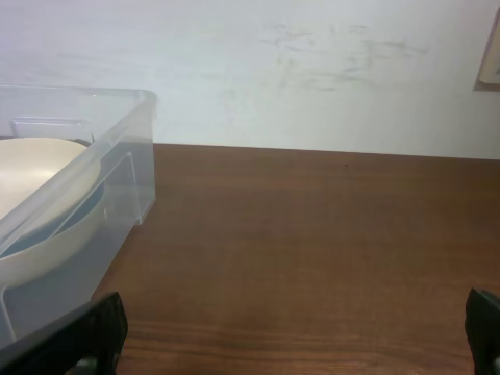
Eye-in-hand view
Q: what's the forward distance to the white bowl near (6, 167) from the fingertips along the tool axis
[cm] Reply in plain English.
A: 28.2 cm more.
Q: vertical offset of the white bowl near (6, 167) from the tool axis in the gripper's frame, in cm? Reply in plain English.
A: Shift 6.7 cm down.
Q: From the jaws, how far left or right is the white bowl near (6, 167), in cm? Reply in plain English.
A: Just about 32.2 cm to the left.
